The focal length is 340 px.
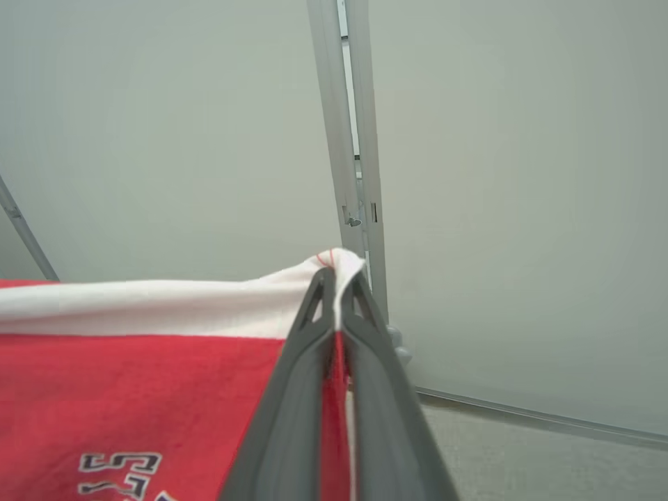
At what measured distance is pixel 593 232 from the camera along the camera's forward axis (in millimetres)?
485

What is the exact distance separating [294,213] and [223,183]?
15.0 centimetres

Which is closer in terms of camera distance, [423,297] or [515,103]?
[515,103]

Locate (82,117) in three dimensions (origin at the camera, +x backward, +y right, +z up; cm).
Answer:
(-66.7, -50.8, 27.0)

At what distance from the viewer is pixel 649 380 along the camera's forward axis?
0.558 meters

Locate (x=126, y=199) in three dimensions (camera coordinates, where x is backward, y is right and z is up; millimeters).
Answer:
(-752, -465, 115)

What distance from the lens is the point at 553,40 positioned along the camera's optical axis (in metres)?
0.386

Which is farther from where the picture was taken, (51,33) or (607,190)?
(51,33)

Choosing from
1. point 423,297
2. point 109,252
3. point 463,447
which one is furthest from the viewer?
point 109,252

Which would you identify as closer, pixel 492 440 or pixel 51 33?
pixel 492 440

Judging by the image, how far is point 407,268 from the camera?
0.622 metres

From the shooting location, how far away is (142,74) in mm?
576

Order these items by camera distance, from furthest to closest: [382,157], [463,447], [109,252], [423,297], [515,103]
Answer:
[109,252], [423,297], [382,157], [515,103], [463,447]

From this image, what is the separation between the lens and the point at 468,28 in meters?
0.408

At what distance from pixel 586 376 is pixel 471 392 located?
19.8 centimetres

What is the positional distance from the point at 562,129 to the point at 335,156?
308 millimetres

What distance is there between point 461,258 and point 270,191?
1.146 ft

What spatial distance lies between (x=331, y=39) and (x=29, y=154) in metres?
0.718

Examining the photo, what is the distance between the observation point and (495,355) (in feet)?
2.123

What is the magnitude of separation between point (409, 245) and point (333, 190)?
160mm

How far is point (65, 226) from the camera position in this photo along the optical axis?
811 millimetres

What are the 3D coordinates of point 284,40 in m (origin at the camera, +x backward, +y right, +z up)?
(-0.475, -0.070, 0.295)

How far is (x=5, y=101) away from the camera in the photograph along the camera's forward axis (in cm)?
65.6
